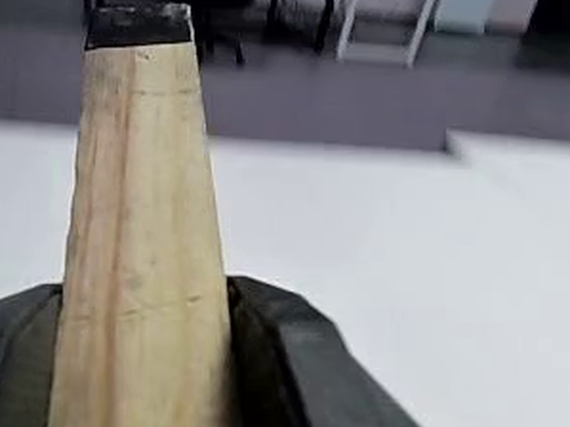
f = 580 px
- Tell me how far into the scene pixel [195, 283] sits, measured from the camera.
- 0.089 m
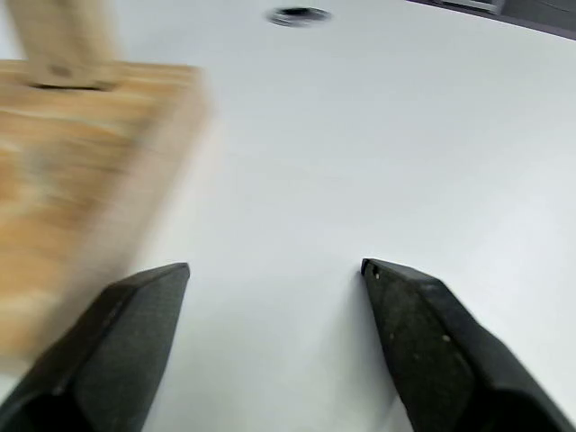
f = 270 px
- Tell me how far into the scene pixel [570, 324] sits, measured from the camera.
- 0.089 m
